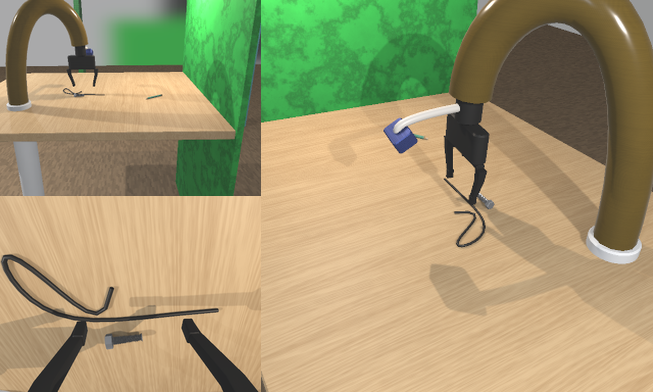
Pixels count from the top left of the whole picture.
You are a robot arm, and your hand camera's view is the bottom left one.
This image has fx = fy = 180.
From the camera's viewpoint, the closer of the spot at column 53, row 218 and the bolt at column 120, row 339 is the spot at column 53, row 218.
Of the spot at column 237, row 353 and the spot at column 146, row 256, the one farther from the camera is the spot at column 237, row 353.
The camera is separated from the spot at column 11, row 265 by 6.4 inches.
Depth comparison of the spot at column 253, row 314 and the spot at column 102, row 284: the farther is the spot at column 253, row 314.
